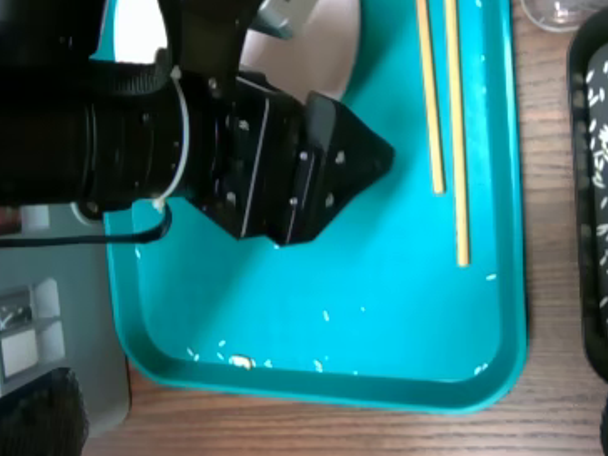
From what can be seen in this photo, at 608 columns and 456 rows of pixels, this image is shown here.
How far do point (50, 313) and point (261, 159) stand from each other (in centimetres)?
26.0

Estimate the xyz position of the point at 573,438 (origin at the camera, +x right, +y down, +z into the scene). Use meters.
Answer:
(0.156, 0.121, 0.307)

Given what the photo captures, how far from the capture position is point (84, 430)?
0.337ft

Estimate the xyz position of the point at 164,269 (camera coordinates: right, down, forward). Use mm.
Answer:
(-105, 31, 423)

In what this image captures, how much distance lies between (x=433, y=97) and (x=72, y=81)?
0.648 feet

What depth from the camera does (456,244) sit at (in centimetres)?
31.7

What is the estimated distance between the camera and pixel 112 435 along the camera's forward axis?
478 millimetres

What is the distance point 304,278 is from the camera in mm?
368

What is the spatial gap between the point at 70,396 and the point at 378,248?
10.26 inches

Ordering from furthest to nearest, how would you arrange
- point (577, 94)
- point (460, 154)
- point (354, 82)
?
point (354, 82), point (460, 154), point (577, 94)

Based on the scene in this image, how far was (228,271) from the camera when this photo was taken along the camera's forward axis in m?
0.40

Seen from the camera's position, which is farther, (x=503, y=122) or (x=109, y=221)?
(x=109, y=221)

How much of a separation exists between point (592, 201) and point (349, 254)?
0.15 m

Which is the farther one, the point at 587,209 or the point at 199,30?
the point at 587,209

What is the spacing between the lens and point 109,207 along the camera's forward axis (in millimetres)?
215

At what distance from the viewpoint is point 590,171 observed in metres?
0.28

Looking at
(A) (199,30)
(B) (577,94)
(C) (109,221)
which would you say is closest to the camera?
(A) (199,30)

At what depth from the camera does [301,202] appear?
23.4cm

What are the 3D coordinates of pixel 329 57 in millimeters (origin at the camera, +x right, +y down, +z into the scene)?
(17, -108, 337)

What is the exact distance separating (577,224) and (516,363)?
3.32 inches

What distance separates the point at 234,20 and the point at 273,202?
0.08 metres

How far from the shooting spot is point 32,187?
18.6 centimetres

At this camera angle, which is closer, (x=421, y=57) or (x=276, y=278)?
(x=421, y=57)
